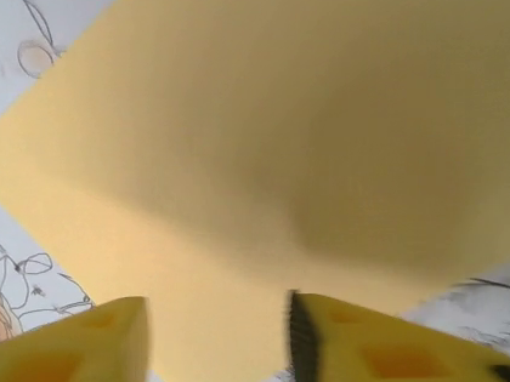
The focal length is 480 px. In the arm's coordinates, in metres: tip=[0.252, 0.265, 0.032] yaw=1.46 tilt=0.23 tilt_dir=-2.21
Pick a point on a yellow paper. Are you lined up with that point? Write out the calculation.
Yellow paper: at (338, 97)
Going straight down, the gripper lands at: (239, 254)
Error right in the image: about 0.021 m
Error up in the image: about 0.041 m
Image right, in the arm's axes = (cos(yaw), sin(yaw)) = (cos(1.46), sin(1.46)) = (0.111, 0.994)
Image up, in the arm's axes = (-sin(yaw), cos(yaw)) = (-0.994, 0.111)
Move = error right * image right + error up * image up = 0.021 * (0.111, 0.994) + 0.041 * (-0.994, 0.111) = (-0.038, 0.025) m
Goal = tip + move = (0.252, 0.265) + (-0.038, 0.025) = (0.214, 0.290) m
Length of the move = sqrt((-0.038)^2 + 0.025^2) = 0.045 m
Lined up (within 0.02 m)? 0.045 >= 0.02, so no
